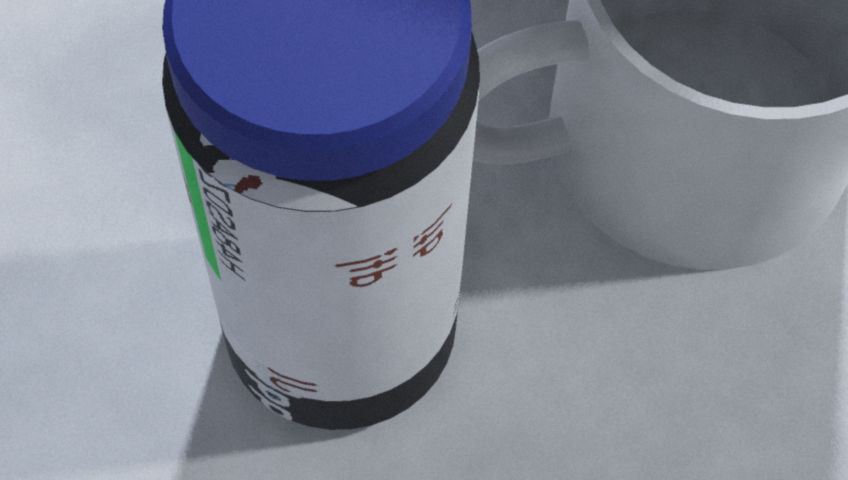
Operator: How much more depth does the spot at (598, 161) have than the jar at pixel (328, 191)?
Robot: 11.7cm
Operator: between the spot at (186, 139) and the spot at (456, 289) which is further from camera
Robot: the spot at (456, 289)
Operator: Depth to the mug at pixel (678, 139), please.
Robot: 36.1cm
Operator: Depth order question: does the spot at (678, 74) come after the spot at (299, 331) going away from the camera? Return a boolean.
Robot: true
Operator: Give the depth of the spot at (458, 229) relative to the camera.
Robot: 32.5cm
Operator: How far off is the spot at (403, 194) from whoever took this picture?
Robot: 28.3cm
